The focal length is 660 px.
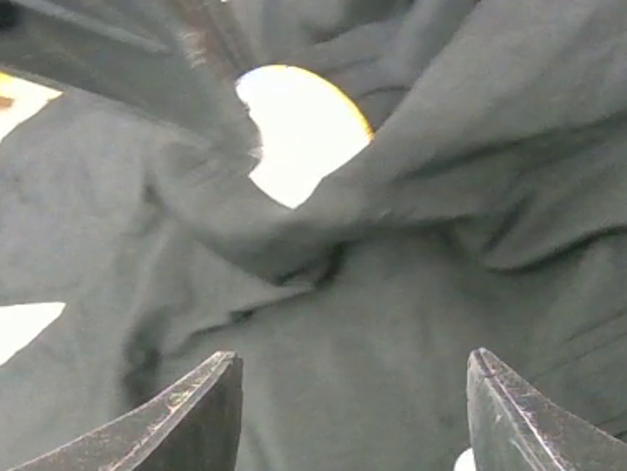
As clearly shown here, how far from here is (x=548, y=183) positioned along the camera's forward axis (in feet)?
0.613

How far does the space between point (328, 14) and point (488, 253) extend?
14.3 cm

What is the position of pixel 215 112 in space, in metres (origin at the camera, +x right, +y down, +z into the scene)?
(-0.024, -0.031, 0.170)

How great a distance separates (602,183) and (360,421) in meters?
0.111

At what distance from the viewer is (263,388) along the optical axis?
25.5 centimetres

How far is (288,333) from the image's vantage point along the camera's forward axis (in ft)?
0.841

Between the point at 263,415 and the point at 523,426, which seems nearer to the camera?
the point at 523,426

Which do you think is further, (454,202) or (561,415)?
(454,202)

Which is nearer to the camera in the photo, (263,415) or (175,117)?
(175,117)

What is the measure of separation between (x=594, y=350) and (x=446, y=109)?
80 millimetres

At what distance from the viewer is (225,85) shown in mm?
165

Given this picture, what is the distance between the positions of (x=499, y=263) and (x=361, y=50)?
0.105 meters

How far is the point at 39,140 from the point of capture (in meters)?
0.442

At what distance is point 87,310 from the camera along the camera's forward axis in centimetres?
35.6

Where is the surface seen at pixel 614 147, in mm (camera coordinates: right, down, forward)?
(86, -25, 180)

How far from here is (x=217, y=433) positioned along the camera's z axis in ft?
0.411

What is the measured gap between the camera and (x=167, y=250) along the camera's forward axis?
317 mm

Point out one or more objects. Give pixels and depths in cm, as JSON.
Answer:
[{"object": "brooch", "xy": [300, 128], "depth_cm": 16.6}, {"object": "shirt", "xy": [591, 128], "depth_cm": 17.3}]
